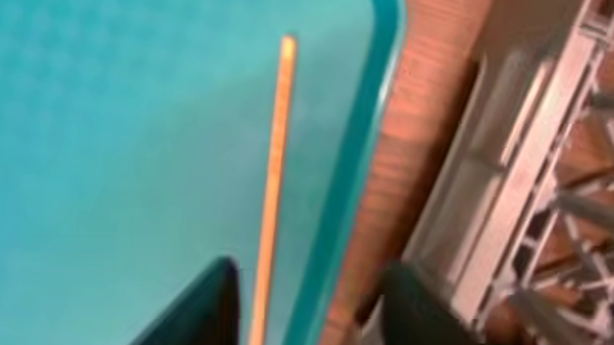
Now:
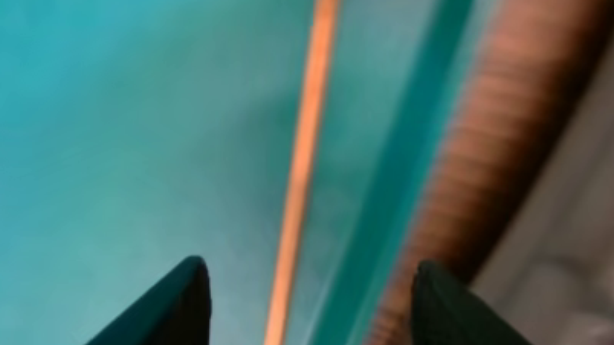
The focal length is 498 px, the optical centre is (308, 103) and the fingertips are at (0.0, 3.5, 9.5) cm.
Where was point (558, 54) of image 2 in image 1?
[428, 138]
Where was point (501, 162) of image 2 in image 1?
[397, 210]
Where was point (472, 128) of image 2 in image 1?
[378, 190]
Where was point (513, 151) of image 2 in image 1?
[404, 202]
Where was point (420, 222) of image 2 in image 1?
[348, 253]
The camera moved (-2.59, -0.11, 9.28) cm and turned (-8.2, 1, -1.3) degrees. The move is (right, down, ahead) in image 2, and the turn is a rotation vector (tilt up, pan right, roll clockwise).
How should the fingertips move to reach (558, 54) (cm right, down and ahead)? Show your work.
In image 1: (428, 138)
Lens distortion: small
Without the rotation = (428, 138) rotated by (8.2, -1, 1.3) degrees = (419, 69)
Parallax in x = 419 - 558 = -139 px
Pixels from centre = 419 - 308 = 111 px
Depth = (focal length × move right - pixels from centre × move ahead) / parallax = (498 × (-2.59) - 111 × 9.28) / (-139) = (-1289.82 - 1030.08) / (-139) = -2319.9 / (-139) = 16.7 cm
Right of the camera = (x - centre x) × depth / focal length = (558 - 308) × 16.7 / 498 = 8.4 cm
Down from the camera = (y - centre y) × depth / focal length = (54 - 103) × 16.7 / 498 = -1.6 cm
Offset = (right, down, depth) - fingertips = (8.4, -1.6, 16.7) - (0.0, 3.5, 9.5) = (8.4, -5.1, 7.2) cm
Between the fingers? no
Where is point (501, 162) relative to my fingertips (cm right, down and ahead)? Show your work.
In image 1: (397, 210)
Lens distortion: small
Without the rotation = (397, 210) rotated by (8.2, -1, 1.3) degrees = (385, 139)
Parallax in x = 385 - 501 = -116 px
Pixels from centre = 385 - 308 = 77 px
Depth = (focal length × move right - pixels from centre × move ahead) / parallax = (498 × (-2.59) - 77 × 9.28) / (-116) = (-1289.82 - 714.56) / (-116) = -2004.38 / (-116) = 17.3 cm
Right of the camera = (x - centre x) × depth / focal length = (501 - 308) × 17.3 / 498 = 6.7 cm
Down from the camera = (y - centre y) × depth / focal length = (162 - 103) × 17.3 / 498 = 2.0 cm
Offset = (right, down, depth) - fingertips = (6.7, 2.0, 17.3) - (0.0, 3.5, 9.5) = (6.7, -1.5, 7.8) cm
Between the fingers? no
